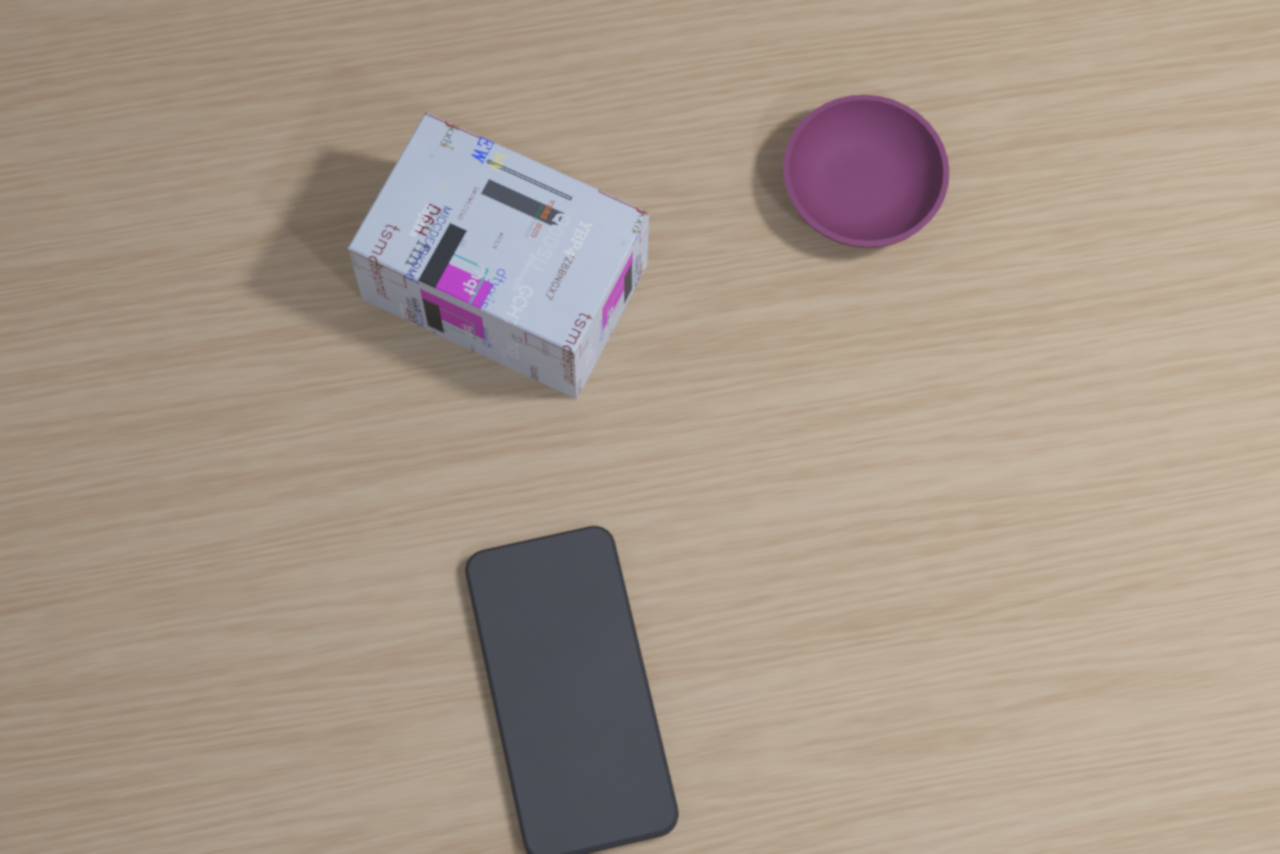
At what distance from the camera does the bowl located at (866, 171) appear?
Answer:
1.154 metres
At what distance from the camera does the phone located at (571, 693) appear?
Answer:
1.064 metres
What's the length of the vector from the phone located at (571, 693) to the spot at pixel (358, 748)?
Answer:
0.101 metres
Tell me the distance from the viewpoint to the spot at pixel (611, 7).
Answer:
1.186 metres
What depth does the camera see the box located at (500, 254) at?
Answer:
1.070 metres
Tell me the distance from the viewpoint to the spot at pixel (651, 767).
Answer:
1.053 metres
